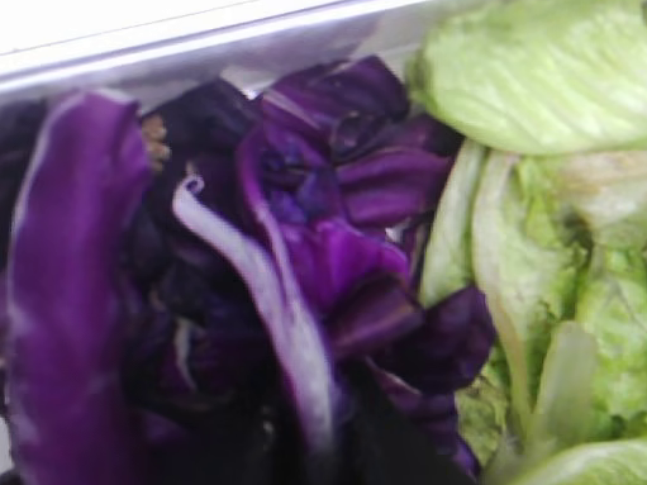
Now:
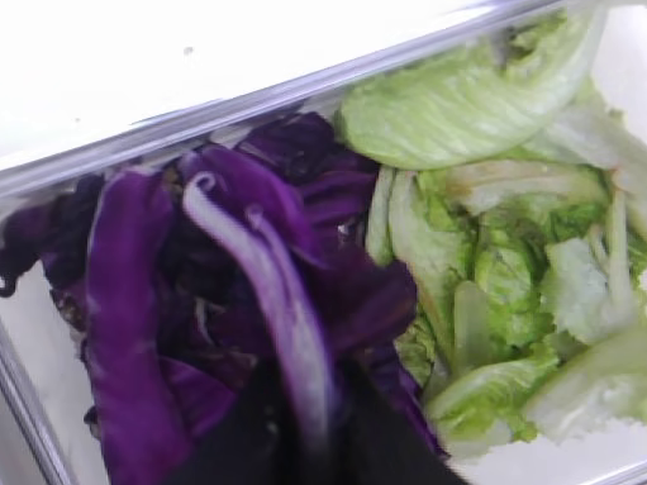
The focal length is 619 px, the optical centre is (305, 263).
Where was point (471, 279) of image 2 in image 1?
[571, 319]
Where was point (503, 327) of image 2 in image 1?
[605, 389]
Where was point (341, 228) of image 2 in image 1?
[390, 232]
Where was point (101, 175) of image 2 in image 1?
[42, 102]
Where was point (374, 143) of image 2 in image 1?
[467, 106]
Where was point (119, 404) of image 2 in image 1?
[43, 479]
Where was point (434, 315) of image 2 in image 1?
[515, 367]
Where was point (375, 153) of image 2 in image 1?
[466, 122]
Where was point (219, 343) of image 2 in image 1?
[206, 389]
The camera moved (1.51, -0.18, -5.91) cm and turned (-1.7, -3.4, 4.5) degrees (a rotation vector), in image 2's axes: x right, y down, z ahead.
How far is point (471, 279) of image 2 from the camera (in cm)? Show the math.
In image 1: (571, 319)
Lens distortion: small
Corrected for the turn = (571, 319) rotated by (1.7, 3.4, -4.5) degrees = (618, 279)
Parallax in x = 618 - 471 = 147 px
Pixels from centre = 618 - 305 = 313 px
Depth = (focal length · move right - pixels from centre · move ahead) / parallax = (619 · 1.51 - 313 · (-5.91)) / 147 = (934.69 - (-1849.83)) / 147 = 2784.52 / 147 = 18.9 cm
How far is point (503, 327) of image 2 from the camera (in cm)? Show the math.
In image 1: (605, 389)
Lens distortion: small
Corrected for the turn = (605, 389) rotated by (1.7, 3.4, -4.5) degrees = (659, 348)
Parallax in x = 659 - 503 = 156 px
Pixels from centre = 659 - 305 = 354 px
Depth = (focal length · move right - pixels from centre · move ahead) / parallax = (619 · 1.51 - 354 · (-5.91)) / 156 = (934.69 - (-2092.14)) / 156 = 3026.83 / 156 = 19.4 cm
